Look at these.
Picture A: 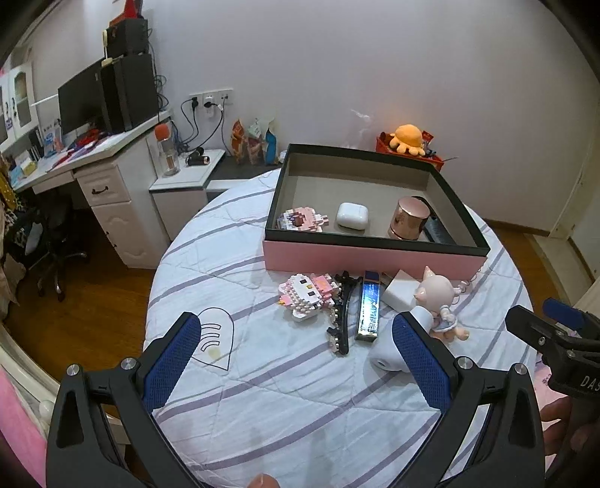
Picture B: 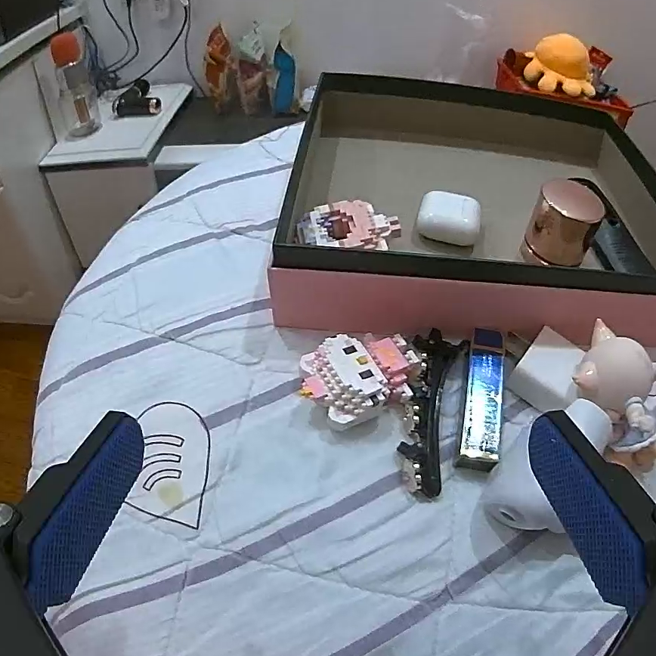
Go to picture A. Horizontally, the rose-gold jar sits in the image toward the right.
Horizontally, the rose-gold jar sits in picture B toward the right.
